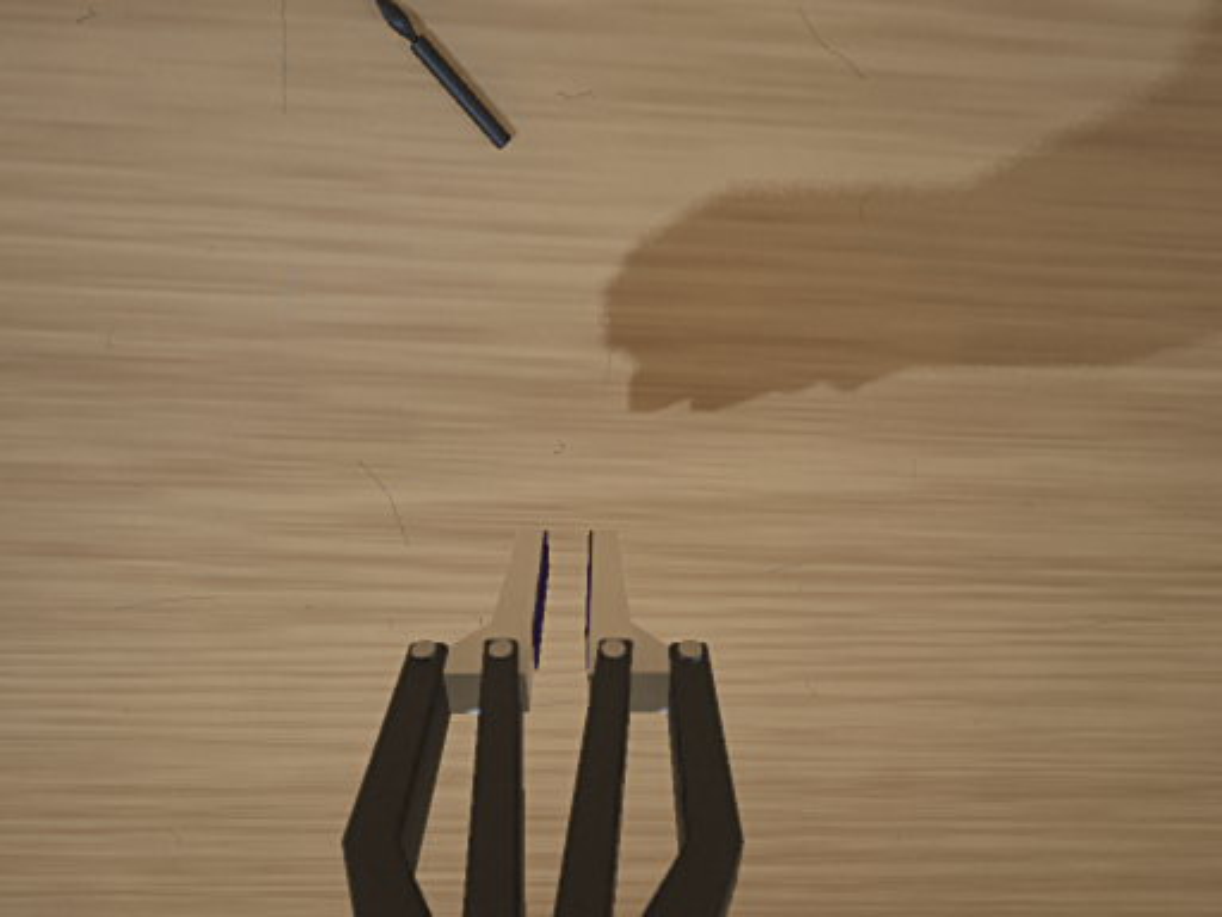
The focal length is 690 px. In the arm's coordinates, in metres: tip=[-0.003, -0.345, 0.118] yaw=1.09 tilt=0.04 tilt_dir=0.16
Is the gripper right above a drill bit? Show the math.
Drill bit: pixel (445, 75)
Where the gripper would land: (573, 426)
Gap right in the image ≈ -0.028 m
Gap up in the image ≈ 0.101 m
Image right, in the arm's axes = (cos(yaw), sin(yaw)) = (cos(1.09), sin(1.09)) = (0.462, 0.887)
Image up, in the arm's axes = (-sin(yaw), cos(yaw)) = (-0.887, 0.462)
Move = gap right × image right + gap up × image up = -0.028 × (0.462, 0.887) + 0.101 × (-0.887, 0.462) = (-0.103, 0.022) m
Target = tip + move = (-0.003, -0.345) + (-0.103, 0.022) = (-0.106, -0.323) m
Length of the move = √((-0.103)² + 0.022²) = 0.105 m
Lined up (within 0.02 m)? 0.105 ≥ 0.02, so no
